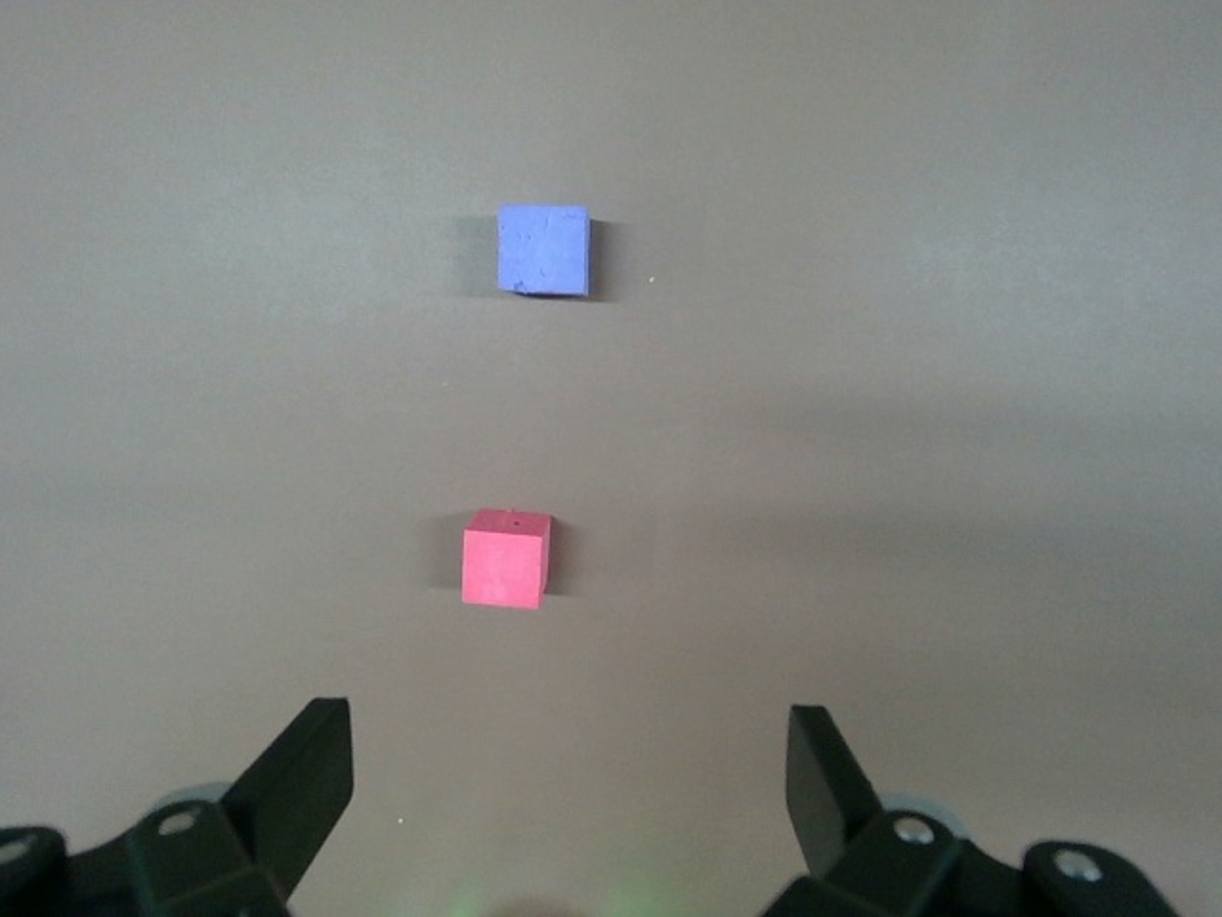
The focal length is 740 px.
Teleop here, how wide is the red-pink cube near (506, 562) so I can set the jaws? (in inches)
That'd be about 2.6 in.
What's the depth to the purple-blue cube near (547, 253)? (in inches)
Estimated at 20.4 in.
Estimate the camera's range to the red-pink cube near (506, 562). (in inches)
About 22.3 in from the camera.
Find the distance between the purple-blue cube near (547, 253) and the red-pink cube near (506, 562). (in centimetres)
Just about 23.1 cm.
